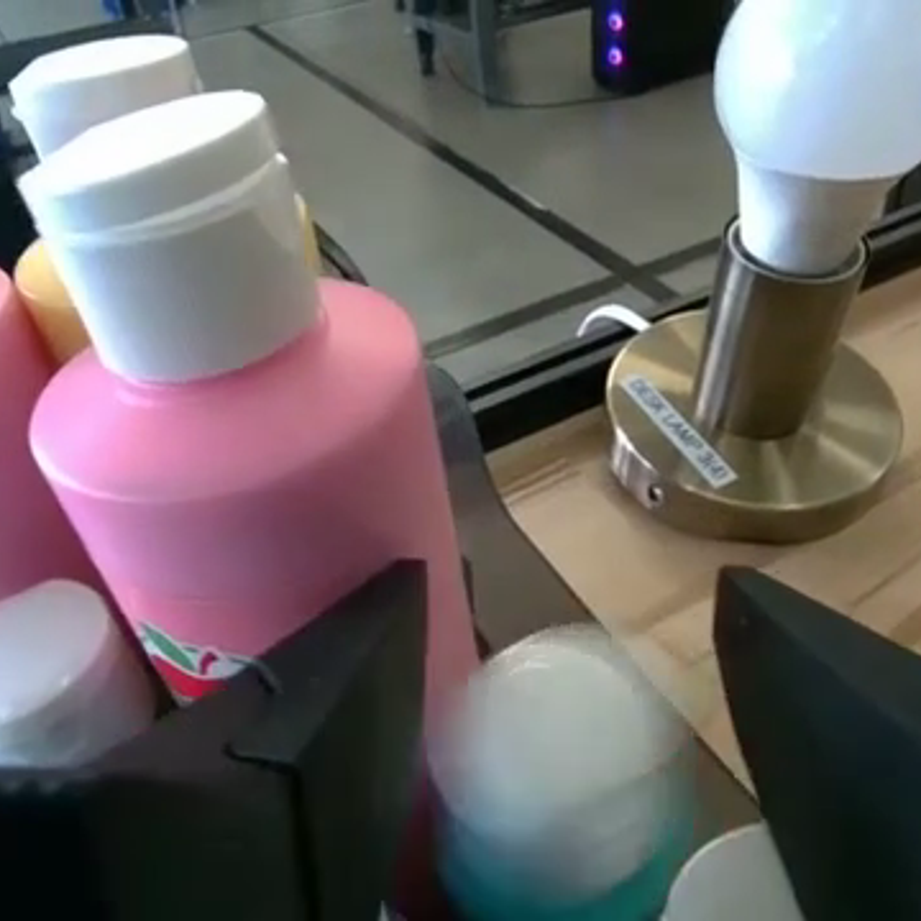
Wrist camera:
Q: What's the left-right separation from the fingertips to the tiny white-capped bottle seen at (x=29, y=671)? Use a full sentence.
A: To line the gripper up with the tiny white-capped bottle seen at (x=29, y=671), it needs to move 7.1 centimetres to the left.
